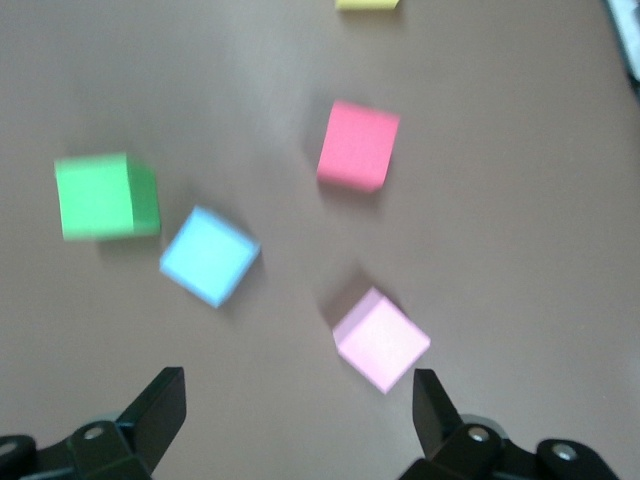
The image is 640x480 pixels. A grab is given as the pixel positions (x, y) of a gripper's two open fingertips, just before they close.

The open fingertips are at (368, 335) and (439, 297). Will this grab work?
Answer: No

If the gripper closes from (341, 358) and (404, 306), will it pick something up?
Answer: Yes

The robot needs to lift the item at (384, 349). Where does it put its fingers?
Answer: [[337, 358], [418, 314]]

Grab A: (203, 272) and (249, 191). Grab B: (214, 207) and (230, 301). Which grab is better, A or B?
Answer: B

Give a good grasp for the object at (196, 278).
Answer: [[178, 230], [252, 279]]

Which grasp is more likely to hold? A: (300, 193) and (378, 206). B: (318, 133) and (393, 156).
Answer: B

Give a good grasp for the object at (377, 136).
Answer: [[312, 141], [395, 161]]

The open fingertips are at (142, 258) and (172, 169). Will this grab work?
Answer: No

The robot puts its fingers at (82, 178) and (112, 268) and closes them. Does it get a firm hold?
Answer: No

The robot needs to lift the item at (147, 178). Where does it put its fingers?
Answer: [[98, 244], [128, 154]]

